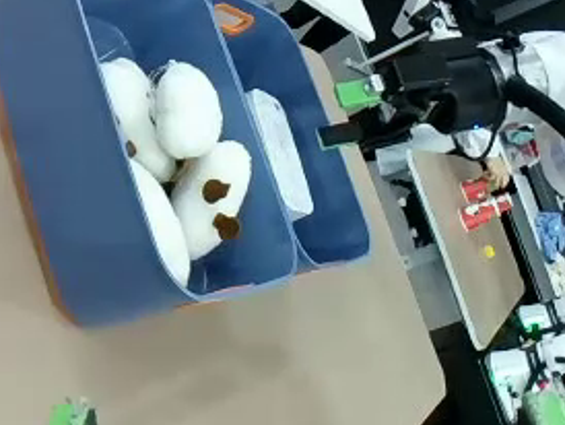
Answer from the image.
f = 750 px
Let me know the depth of the spot at pixel (500, 316). Report lengths in cm.
I'd say 223.3 centimetres.

how far between the spot at pixel (31, 411) and the spot at pixel (176, 46)
Report lengths in cm.
About 35.2 centimetres apart.

is the spot at pixel (176, 46) behind the spot at pixel (31, 411) depth-wise
Return a boolean.
true

Depth-wise, the spot at pixel (40, 147) or the spot at pixel (95, 13): which comes first?
The spot at pixel (40, 147) is the nearer one.

How far from the camera would you say the spot at pixel (467, 182) is? Report lengths in cm.
I'd estimate 232.7 centimetres.

Give the depth of the spot at pixel (170, 5) relative to the camera. Report lengths in cm.
Somewhere near 63.6 centimetres.

Measure how far the spot at pixel (500, 316) and the spot at pixel (467, 182) are from each other. Report lengths in cm.
Straight line: 43.7 centimetres.

